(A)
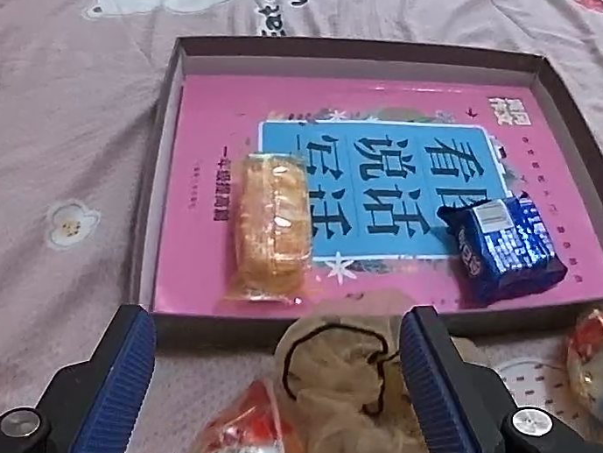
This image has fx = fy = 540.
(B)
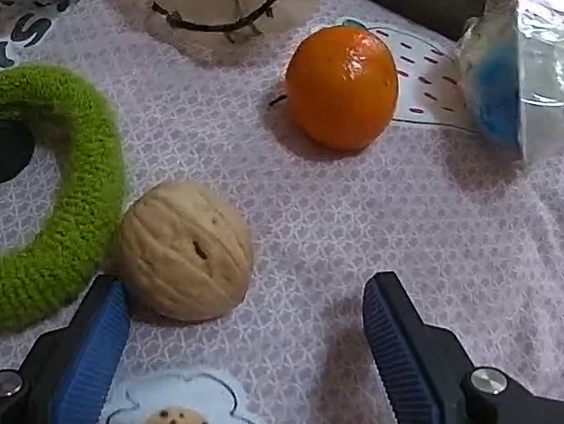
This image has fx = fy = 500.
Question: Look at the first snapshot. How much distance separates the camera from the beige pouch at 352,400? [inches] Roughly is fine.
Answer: approximately 8 in

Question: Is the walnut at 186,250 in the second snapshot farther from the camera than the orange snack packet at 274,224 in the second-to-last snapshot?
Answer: no

